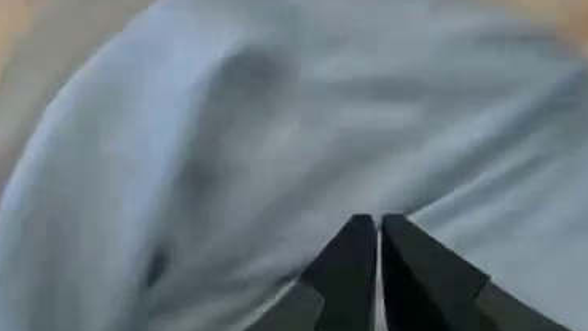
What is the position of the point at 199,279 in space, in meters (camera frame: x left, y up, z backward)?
(0.031, -0.038, -0.176)

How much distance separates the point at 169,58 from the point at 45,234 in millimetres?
72

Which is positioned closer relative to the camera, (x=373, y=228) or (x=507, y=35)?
(x=373, y=228)

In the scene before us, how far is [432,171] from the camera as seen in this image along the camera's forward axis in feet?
0.690

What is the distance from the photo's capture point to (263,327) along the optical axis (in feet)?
0.204

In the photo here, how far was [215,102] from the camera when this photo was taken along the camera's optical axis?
0.187m

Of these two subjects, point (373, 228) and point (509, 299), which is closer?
point (509, 299)

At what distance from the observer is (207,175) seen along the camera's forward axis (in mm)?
184

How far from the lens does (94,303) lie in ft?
0.530

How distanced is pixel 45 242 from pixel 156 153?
4.3 cm

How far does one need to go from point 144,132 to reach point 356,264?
4.68 inches

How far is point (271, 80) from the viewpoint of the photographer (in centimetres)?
20.1

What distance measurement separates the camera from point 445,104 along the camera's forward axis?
0.220 metres

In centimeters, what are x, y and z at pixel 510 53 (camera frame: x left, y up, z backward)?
(-10.2, 5.3, -23.4)

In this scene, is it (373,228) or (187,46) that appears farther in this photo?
(187,46)

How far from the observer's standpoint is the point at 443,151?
8.43 inches

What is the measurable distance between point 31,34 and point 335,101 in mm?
112
